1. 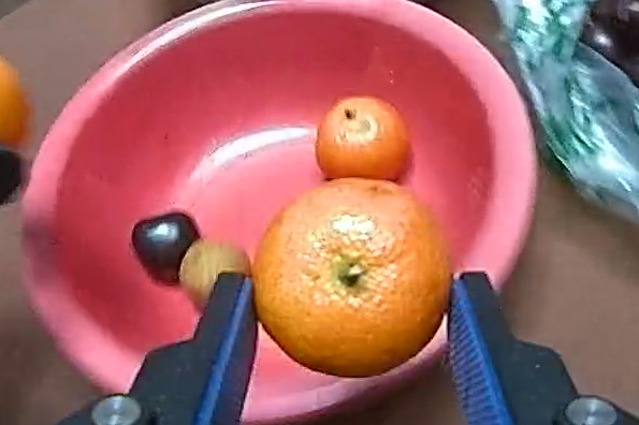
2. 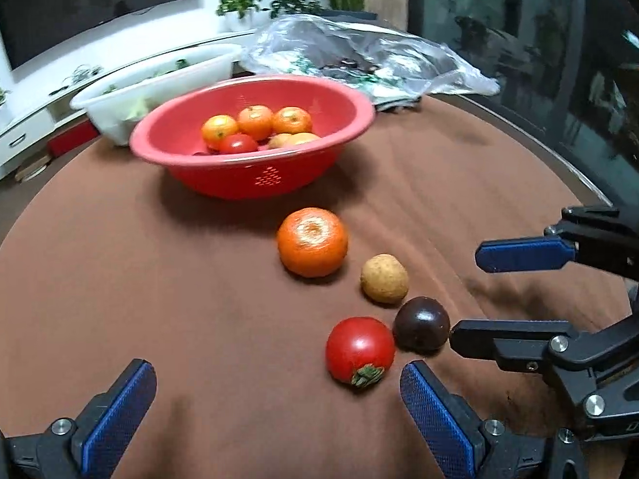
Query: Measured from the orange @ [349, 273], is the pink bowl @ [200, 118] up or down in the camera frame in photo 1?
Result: Up.
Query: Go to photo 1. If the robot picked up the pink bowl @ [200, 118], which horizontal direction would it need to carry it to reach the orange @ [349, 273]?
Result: Right.
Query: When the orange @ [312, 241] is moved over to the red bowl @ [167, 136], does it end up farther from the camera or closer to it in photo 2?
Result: Farther.
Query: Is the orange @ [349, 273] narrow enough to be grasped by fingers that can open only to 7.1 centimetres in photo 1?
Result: Yes.
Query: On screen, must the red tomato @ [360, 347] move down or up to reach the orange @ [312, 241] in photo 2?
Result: Up.
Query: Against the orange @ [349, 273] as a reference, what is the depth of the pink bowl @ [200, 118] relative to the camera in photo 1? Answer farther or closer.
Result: Farther.
